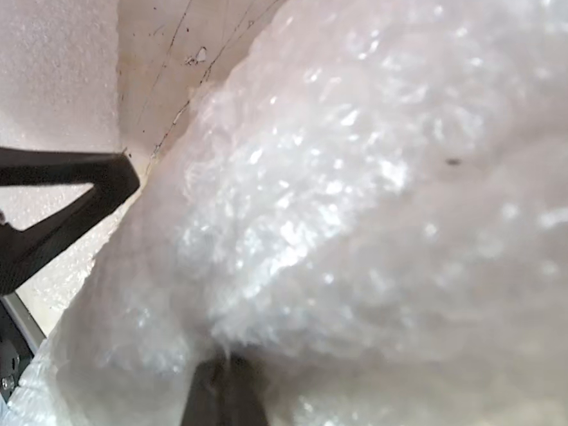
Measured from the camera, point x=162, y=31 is 8.1 inches away.
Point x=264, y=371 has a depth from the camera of 4.0 inches.
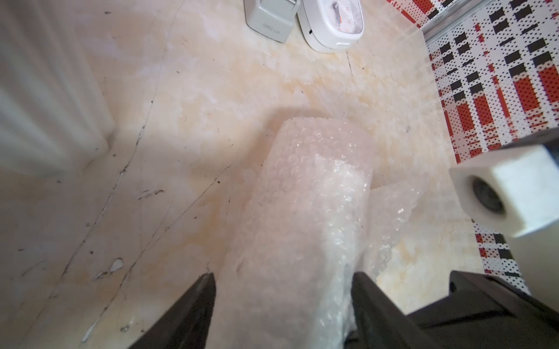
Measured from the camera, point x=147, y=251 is 5.2 inches away.
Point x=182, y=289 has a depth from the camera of 5.4 inches.
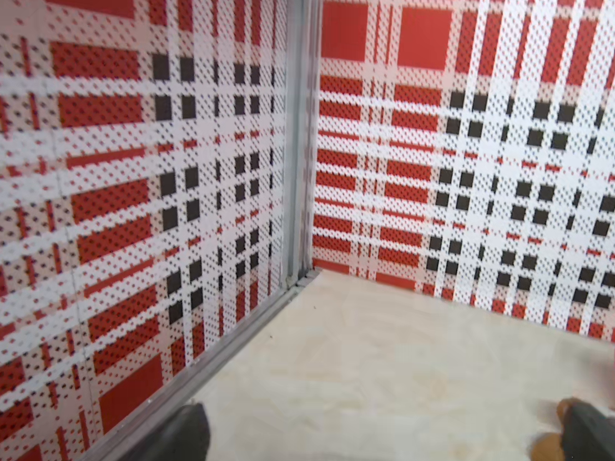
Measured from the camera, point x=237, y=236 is 20.2 inches away.
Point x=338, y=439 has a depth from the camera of 13.1 inches.
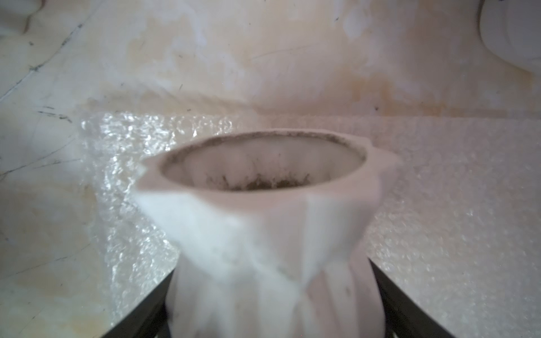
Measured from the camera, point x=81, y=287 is 5.2 inches away.
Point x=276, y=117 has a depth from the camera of 4.6 inches.
